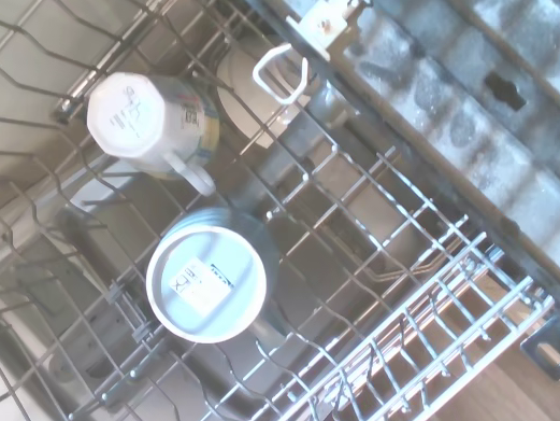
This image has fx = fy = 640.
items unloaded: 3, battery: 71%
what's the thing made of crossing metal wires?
that's a dishwasher rack.
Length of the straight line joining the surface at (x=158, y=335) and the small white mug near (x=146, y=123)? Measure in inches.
7.3
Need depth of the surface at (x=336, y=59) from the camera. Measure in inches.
11.4
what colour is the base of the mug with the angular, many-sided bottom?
its base is white.
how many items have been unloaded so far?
3 items
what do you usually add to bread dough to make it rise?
yeast
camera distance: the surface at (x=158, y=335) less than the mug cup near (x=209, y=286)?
no
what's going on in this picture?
it's a view looking down into a dishwasher rack with a couple of mugs placed upside down in it.
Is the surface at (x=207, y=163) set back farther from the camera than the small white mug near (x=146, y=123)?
yes
